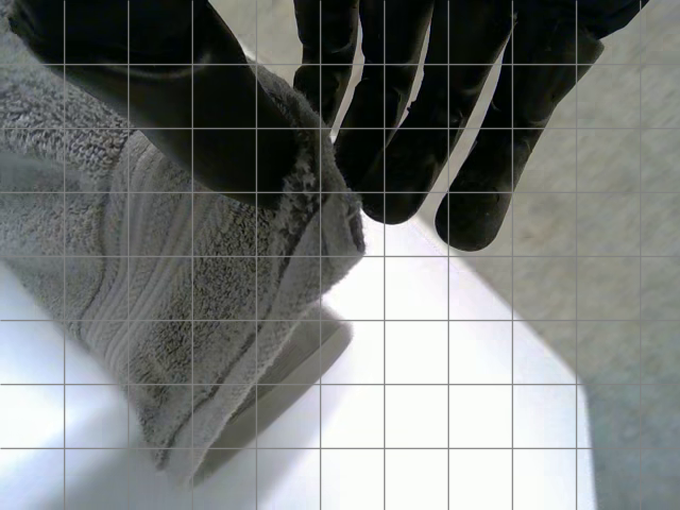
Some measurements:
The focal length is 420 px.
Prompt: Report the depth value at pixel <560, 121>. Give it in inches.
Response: Approximately 24 inches.

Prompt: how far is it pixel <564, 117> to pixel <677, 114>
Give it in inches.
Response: Approximately 5 inches.

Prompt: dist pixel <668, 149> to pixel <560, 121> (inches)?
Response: Approximately 5 inches.

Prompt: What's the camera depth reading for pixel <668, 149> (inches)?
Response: Approximately 22 inches.

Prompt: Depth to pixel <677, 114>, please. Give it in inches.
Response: Approximately 21 inches.

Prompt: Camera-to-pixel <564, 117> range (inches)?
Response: Approximately 24 inches.

